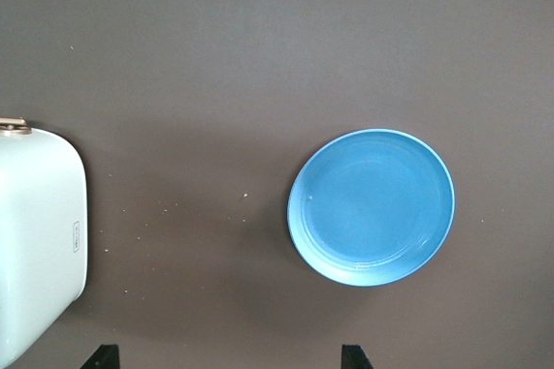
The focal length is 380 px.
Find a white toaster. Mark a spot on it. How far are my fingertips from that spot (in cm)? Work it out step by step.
Where the fingertips would meet: pixel (231, 352), depth ≈ 16.4 cm
White toaster: pixel (14, 179), depth ≈ 32.8 cm
Forward = object depth − fingertip depth = 32.8 − 16.4 = 16.4 cm
Right of the fingertips ≈ -20.2 cm
Down from the fingertips ≈ -8.9 cm
Straight-line distance = √(forward² + right² + down²) = √(16.4² + (-20.2)² + (-8.9)²) = 27.5 cm
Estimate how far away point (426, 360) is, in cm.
54.6
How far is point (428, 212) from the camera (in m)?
0.461
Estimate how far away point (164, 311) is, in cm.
52.4
